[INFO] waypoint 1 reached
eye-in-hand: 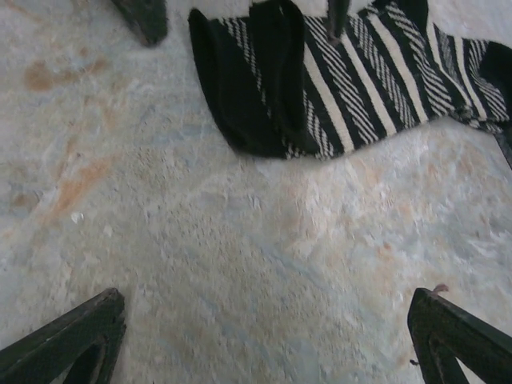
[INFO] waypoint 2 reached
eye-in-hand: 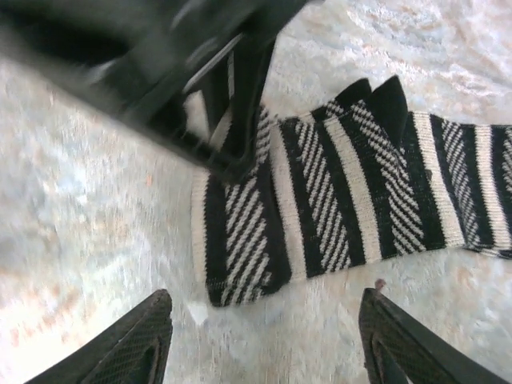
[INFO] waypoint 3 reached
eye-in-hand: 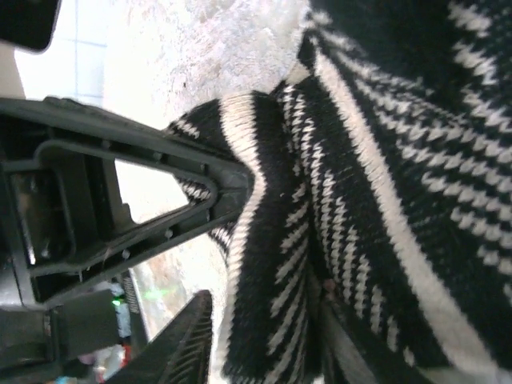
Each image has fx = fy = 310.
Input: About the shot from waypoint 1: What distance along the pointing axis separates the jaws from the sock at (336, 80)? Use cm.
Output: 11.9 centimeters
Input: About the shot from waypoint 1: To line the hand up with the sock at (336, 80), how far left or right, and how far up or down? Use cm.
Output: right by 4.1 centimeters / up by 5.2 centimeters
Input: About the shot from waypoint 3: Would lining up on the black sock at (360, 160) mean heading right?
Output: yes
